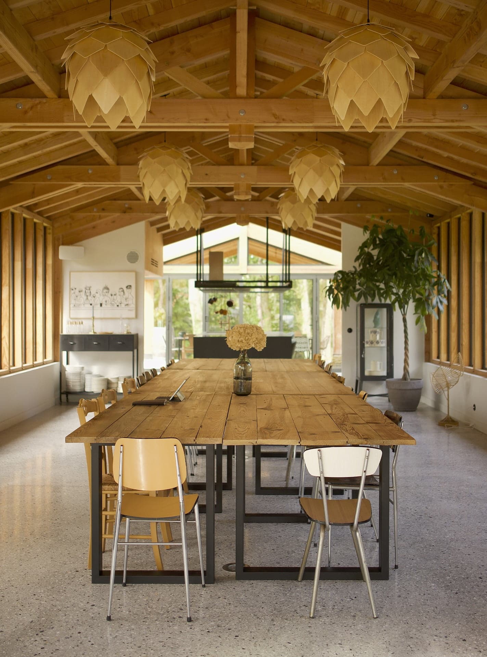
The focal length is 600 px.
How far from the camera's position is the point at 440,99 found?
4801 millimetres

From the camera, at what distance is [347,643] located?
2576mm

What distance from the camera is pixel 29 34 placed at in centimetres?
434

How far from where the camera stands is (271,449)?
6457 millimetres

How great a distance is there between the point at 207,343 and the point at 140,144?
3.64 m

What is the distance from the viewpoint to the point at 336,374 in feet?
18.5

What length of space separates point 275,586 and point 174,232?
1035 centimetres

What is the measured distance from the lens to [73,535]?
386 centimetres

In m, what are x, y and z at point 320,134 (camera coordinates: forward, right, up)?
(7.64, 0.98, 2.48)

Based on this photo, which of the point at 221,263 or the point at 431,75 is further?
the point at 221,263

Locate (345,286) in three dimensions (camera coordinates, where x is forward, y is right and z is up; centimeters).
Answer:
(921, 157, 65)

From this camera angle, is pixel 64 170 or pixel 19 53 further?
pixel 64 170

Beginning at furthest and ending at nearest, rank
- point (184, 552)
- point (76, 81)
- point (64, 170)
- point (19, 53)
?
1. point (64, 170)
2. point (19, 53)
3. point (184, 552)
4. point (76, 81)

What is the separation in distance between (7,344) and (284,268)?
491cm

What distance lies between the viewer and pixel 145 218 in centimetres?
1016

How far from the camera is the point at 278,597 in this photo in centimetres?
299

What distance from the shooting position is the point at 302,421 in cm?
338

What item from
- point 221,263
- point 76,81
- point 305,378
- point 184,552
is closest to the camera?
point 76,81

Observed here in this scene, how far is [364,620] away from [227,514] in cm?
165

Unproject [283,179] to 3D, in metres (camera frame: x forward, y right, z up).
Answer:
(7.35, 0.49, 1.84)

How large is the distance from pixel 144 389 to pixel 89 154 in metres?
3.97

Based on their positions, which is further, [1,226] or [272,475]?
[1,226]

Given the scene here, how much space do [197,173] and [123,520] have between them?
459 centimetres
